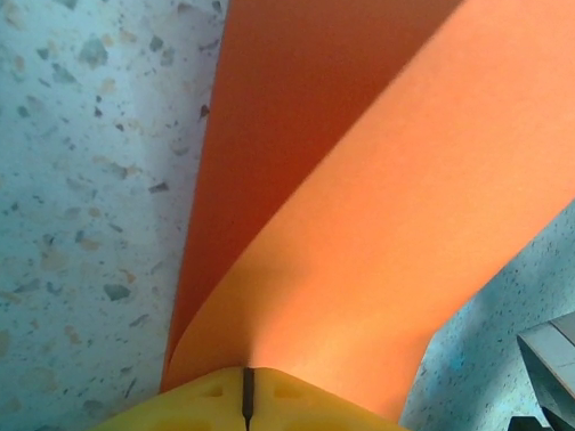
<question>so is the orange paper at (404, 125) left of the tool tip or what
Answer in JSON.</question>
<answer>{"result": false}</answer>
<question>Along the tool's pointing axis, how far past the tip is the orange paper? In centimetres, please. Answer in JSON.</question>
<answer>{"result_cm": 2.5}</answer>
